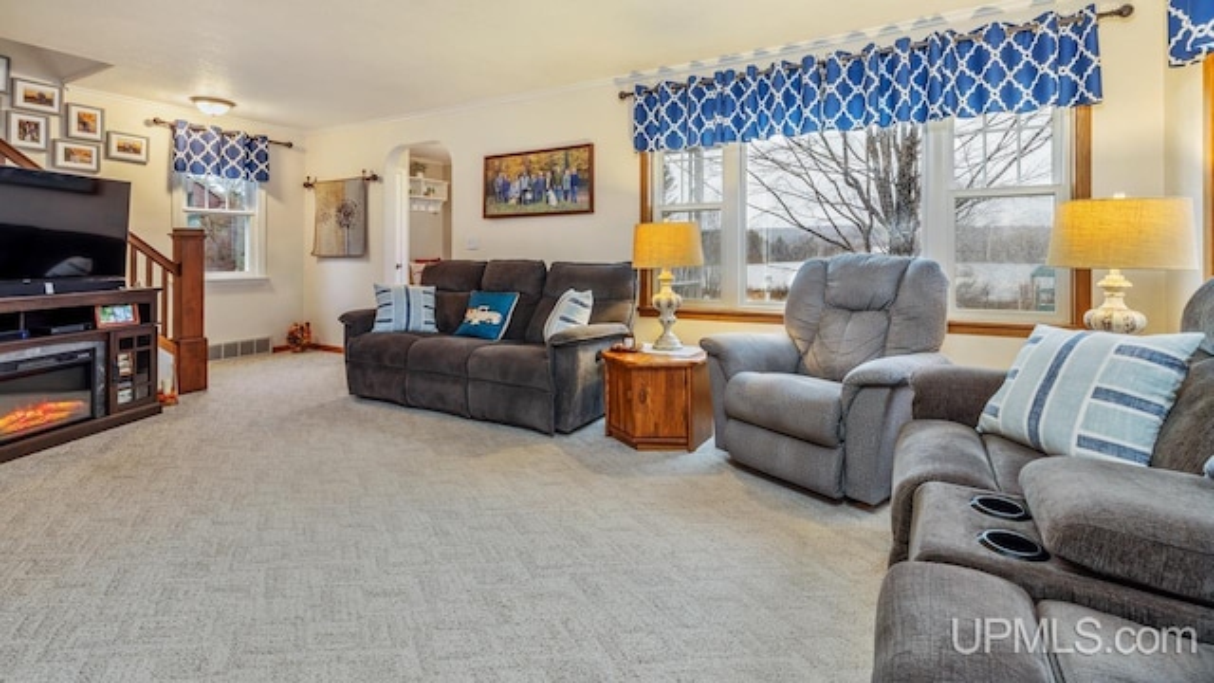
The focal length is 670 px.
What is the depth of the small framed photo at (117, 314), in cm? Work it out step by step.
Endpoints: (95, 317), (139, 313)
Real span ~ 26.7 cm
Apparent span = sqrt((139 - 95)**2 + (317 - 313)**2) = 44 px
Distance = focal length * real span / apparent span = 670 * 26.7 / 44 = 406.6 cm
